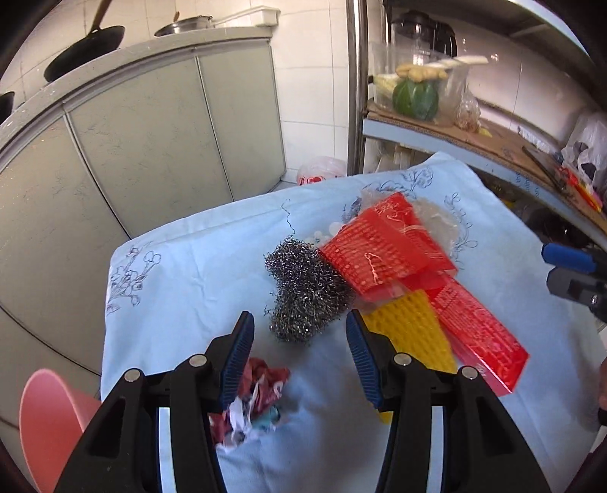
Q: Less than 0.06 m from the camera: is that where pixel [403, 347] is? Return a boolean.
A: False
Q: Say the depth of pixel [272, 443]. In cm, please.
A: 11.2 cm or so.
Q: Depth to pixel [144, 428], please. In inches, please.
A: About 1.7 in from the camera.
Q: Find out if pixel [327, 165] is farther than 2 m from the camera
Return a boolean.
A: False
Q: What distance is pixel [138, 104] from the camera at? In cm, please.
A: Its depth is about 36.8 cm.
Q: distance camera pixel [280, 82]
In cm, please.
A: Roughly 76.4 cm from the viewpoint.
